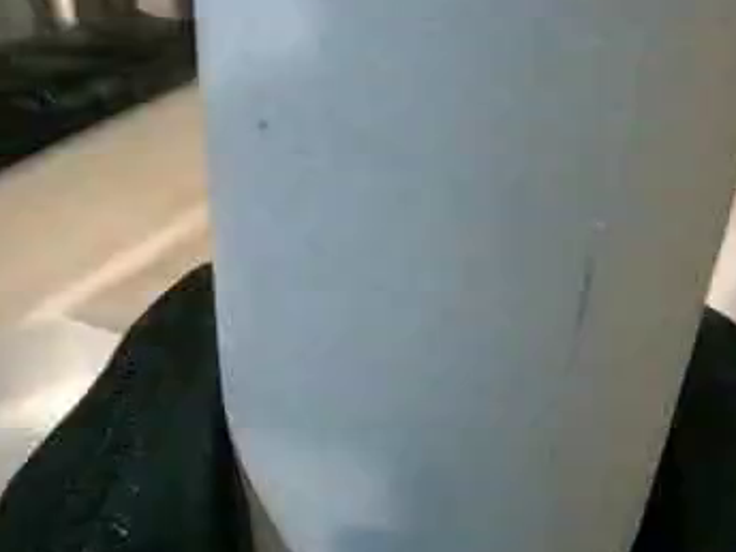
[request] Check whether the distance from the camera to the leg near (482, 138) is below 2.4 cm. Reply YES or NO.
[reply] NO
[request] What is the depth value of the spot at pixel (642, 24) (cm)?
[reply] 4.9 cm
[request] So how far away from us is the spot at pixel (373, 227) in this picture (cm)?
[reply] 5.5 cm
